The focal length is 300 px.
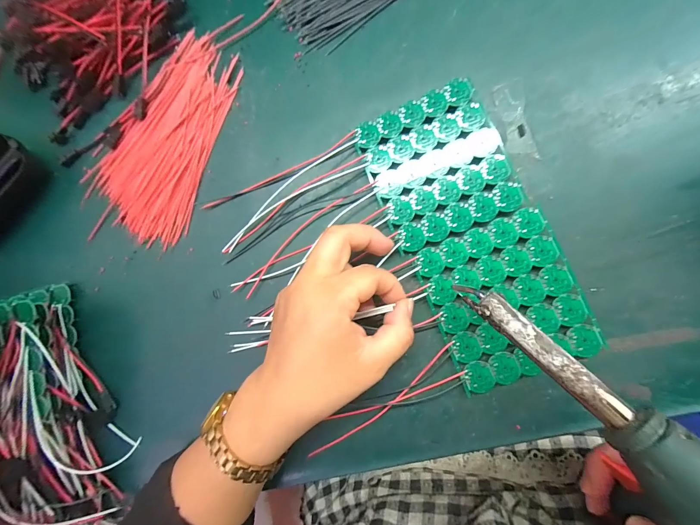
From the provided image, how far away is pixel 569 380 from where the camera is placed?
152 mm

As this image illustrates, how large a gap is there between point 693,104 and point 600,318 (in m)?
0.161

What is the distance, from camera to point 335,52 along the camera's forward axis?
0.819 feet

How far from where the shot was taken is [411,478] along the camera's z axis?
267 millimetres

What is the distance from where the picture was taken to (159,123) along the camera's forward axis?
0.262m

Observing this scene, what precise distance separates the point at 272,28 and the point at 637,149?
0.296 meters

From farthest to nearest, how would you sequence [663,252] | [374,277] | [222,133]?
[222,133], [663,252], [374,277]

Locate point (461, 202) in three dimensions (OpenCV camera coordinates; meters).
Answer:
(0.081, -0.043, 0.221)

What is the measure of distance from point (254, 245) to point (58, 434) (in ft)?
0.708

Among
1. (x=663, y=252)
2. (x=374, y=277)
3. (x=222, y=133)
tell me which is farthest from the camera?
(x=222, y=133)

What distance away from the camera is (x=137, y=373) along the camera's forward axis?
266mm

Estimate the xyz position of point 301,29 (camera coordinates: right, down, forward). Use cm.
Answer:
(-4.0, -19.3, 25.2)

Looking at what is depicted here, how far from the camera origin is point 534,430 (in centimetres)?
21.2

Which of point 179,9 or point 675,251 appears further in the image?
point 179,9

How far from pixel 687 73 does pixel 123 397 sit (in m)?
0.500

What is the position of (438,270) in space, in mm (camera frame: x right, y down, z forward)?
(64, 6, 221)

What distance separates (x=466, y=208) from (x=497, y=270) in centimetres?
4.9

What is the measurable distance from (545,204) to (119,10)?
1.206ft

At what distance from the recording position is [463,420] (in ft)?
0.721

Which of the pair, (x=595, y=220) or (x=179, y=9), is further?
(x=179, y=9)

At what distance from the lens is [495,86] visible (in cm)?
22.9

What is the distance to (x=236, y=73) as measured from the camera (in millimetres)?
260

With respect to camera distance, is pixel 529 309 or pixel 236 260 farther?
pixel 236 260
